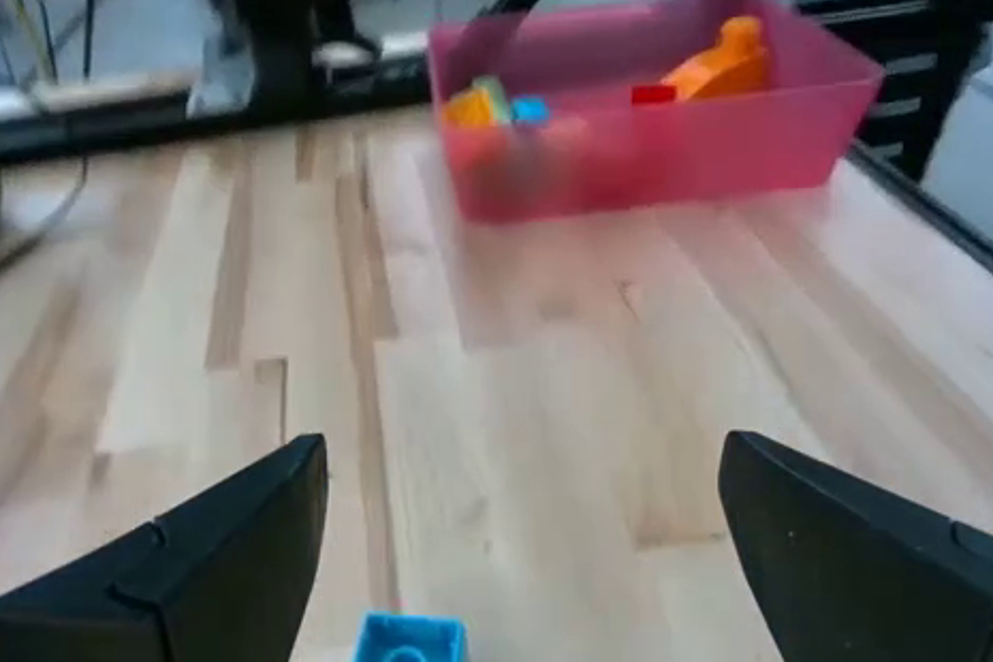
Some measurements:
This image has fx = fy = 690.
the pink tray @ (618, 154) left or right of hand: right
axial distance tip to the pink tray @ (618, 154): 12 in
